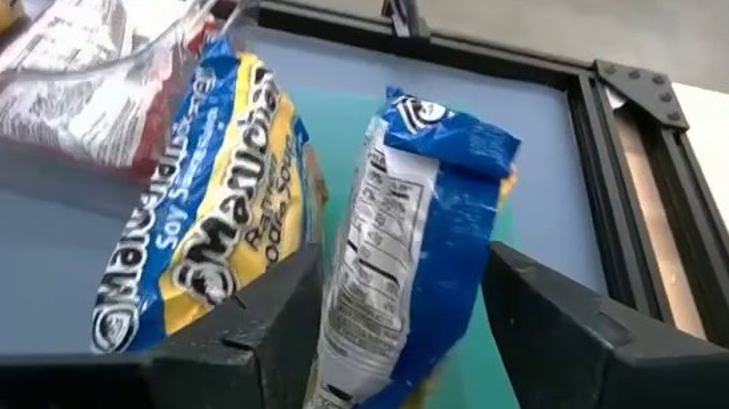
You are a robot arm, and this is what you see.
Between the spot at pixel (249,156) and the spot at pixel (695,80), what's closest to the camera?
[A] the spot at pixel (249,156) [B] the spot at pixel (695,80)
A

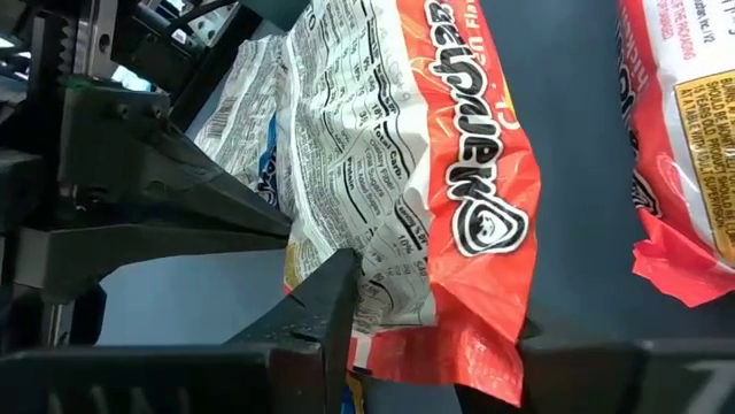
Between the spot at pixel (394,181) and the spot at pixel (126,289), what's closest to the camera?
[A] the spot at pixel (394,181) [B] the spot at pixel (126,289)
A

